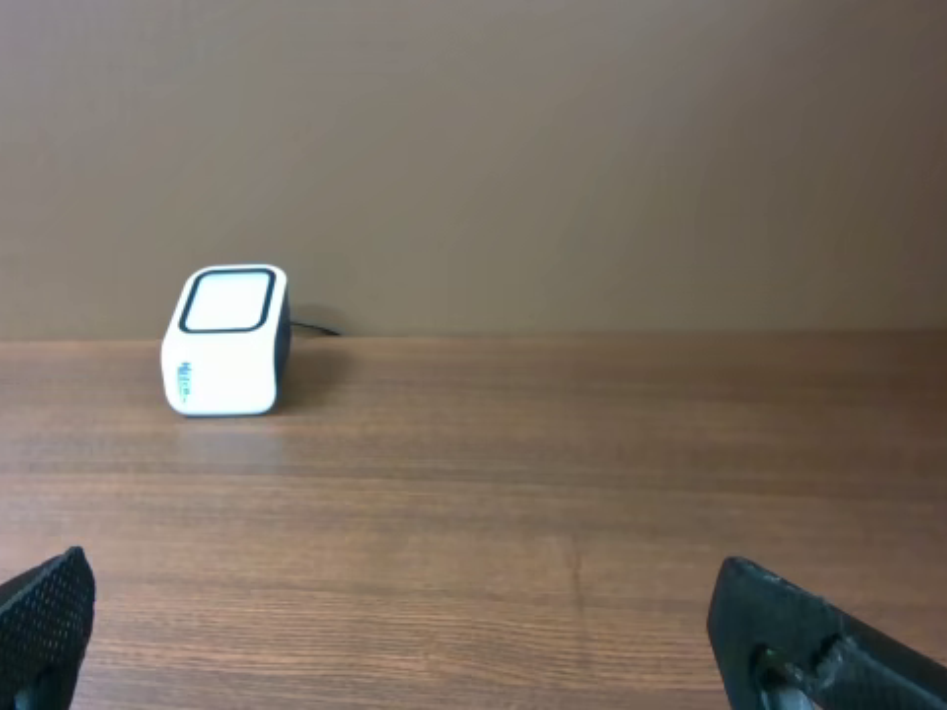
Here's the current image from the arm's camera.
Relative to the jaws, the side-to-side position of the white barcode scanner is 139 millimetres left.
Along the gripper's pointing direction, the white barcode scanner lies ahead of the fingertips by 380 millimetres.
